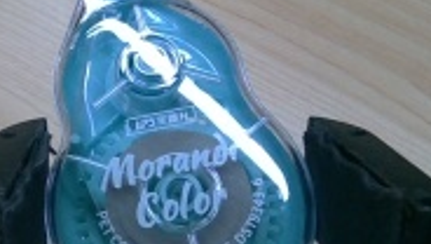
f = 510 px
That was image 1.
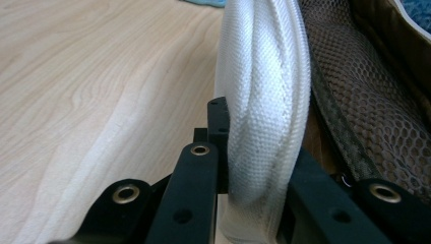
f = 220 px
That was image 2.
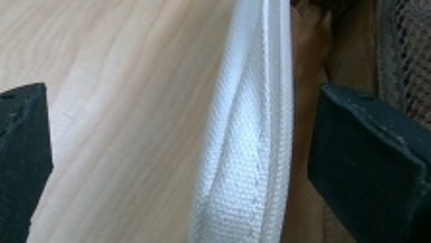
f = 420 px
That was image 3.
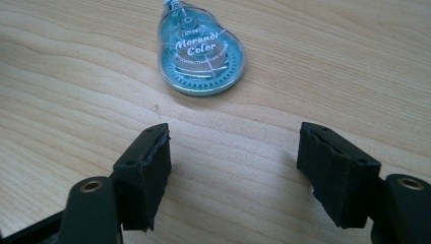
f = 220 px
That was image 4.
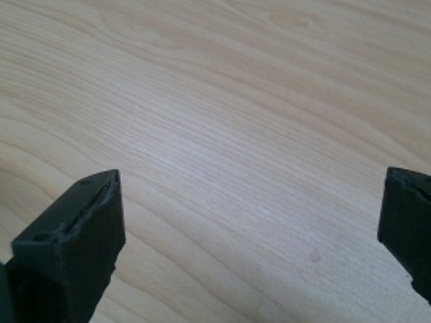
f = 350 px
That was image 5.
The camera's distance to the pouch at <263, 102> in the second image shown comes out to seven centimetres.
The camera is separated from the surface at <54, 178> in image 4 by eleven centimetres.
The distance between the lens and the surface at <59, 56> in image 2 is twenty-two centimetres.
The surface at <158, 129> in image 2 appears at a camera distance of twenty centimetres.
